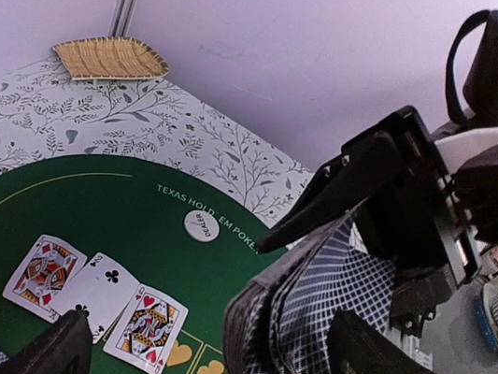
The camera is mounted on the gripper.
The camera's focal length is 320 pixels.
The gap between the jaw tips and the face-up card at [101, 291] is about 23.0 cm.
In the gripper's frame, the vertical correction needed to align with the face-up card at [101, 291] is 14.4 cm down.
